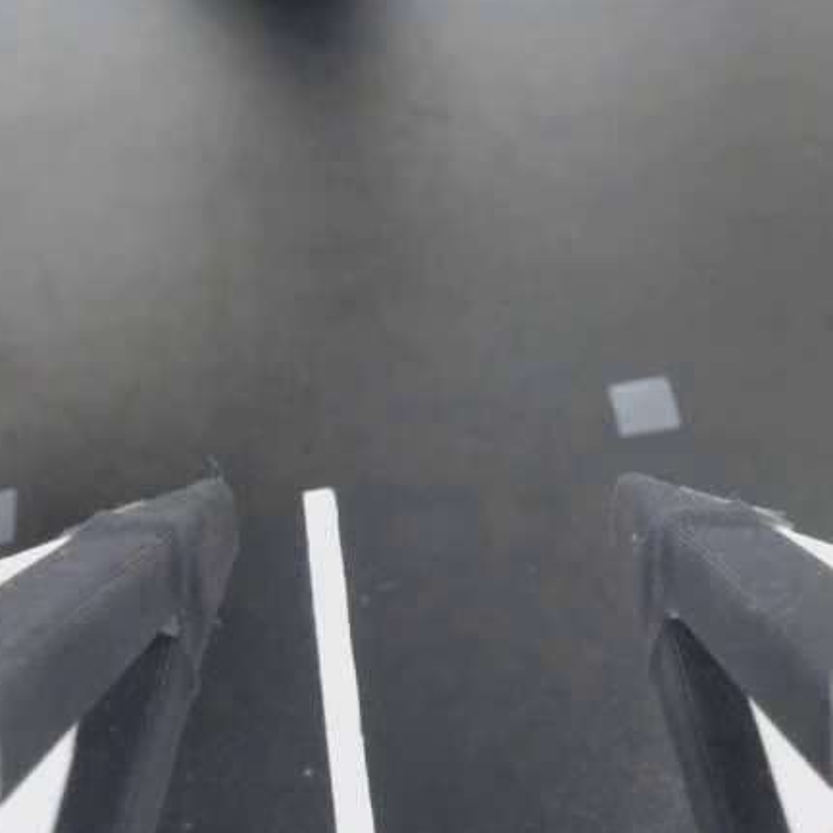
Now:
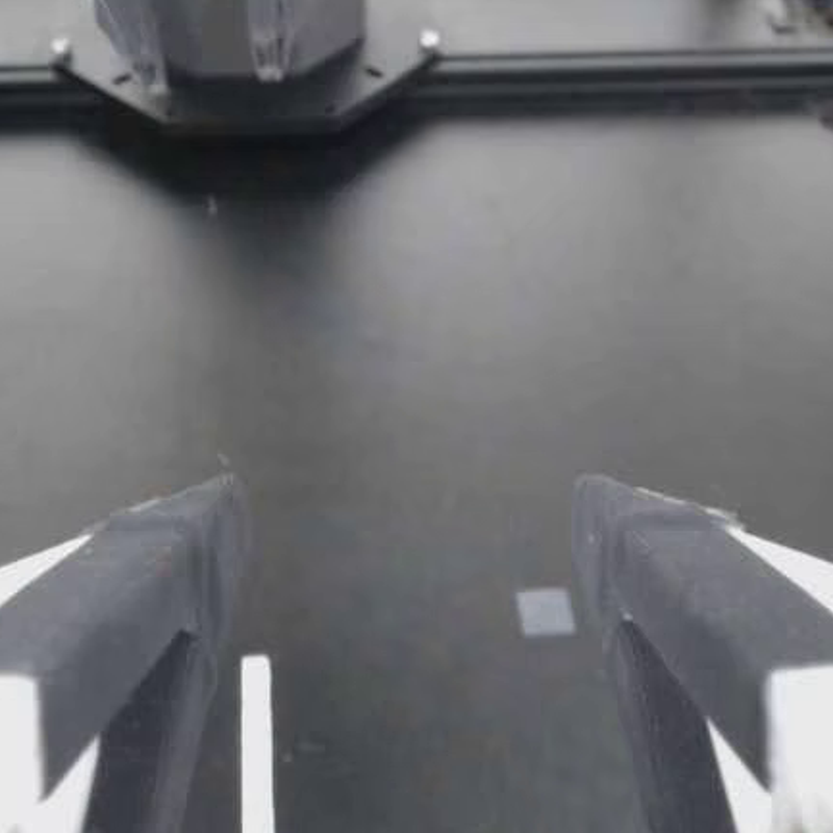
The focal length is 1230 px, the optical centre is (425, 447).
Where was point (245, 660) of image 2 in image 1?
[306, 496]
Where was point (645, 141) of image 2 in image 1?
out of view
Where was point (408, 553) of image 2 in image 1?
[481, 354]
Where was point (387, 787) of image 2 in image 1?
[478, 625]
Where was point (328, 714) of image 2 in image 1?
[404, 548]
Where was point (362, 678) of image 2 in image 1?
[440, 503]
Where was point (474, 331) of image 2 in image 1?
[537, 84]
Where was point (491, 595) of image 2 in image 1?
[580, 394]
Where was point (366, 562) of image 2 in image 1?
[433, 370]
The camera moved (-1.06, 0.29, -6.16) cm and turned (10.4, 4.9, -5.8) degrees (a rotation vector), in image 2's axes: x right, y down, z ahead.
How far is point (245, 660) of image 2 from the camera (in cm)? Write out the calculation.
Same point in image 1: (306, 496)
Lens distortion: small
Corrected for the turn = (306, 496) rotated by (-10.4, -4.9, 5.8) degrees = (178, 707)
Disparity in x = 178 − 245 = -67 px
Pixels from centre = 178 − 425 = -247 px
Depth = (focal length × move right − pixels from centre × move ahead) / disparity = (1230 × (-1.06) − (-247) × (-6.16)) / (-67) = (-1303.8 − 1521.52) / (-67) = -2825.32 / (-67) = 42.2 cm
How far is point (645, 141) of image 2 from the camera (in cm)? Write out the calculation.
Same point in image 1: out of view, so can't triangulate
Depth by eye ≈ 62.5 cm
